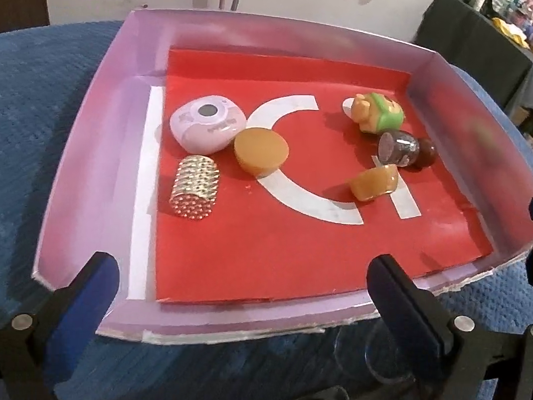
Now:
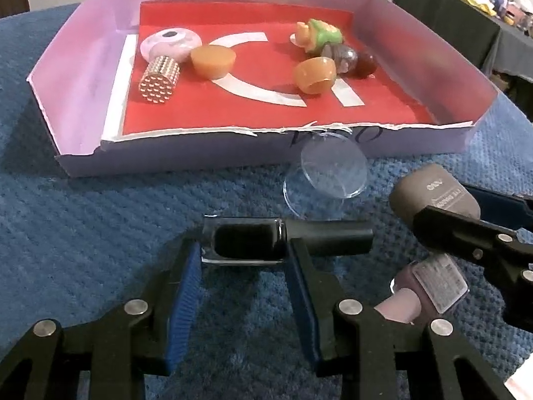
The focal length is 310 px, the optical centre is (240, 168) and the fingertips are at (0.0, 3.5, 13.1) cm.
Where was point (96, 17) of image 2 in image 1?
[114, 70]
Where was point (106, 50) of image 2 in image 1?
[125, 111]
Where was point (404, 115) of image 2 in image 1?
[459, 230]
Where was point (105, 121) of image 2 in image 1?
[130, 242]
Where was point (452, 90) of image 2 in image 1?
[503, 183]
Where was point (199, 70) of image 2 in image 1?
[243, 165]
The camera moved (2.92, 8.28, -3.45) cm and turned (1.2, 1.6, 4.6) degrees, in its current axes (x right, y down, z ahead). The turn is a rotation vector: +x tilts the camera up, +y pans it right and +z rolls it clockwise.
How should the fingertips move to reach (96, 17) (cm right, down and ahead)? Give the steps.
In image 1: (114, 70)
Lens distortion: too large to triangulate
Estimated depth ≈ 22.8 cm
Right of the camera ≈ -12.7 cm
Down from the camera ≈ -13.3 cm
Offset = (right, down, depth) - fingertips = (-12.7, -13.3, 22.8) - (0.0, 3.5, 13.1) = (-12.7, -16.8, 9.7) cm
Would closing now pinch that exact spot? no
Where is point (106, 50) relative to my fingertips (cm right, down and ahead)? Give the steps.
In image 1: (125, 111)
Lens distortion: too large to triangulate
Estimated depth ≈ 26.6 cm
Right of the camera ≈ -13.1 cm
Down from the camera ≈ -11.5 cm
Offset = (right, down, depth) - fingertips = (-13.1, -11.5, 26.6) - (0.0, 3.5, 13.1) = (-13.1, -15.0, 13.5) cm
Would closing now pinch that exact spot? no
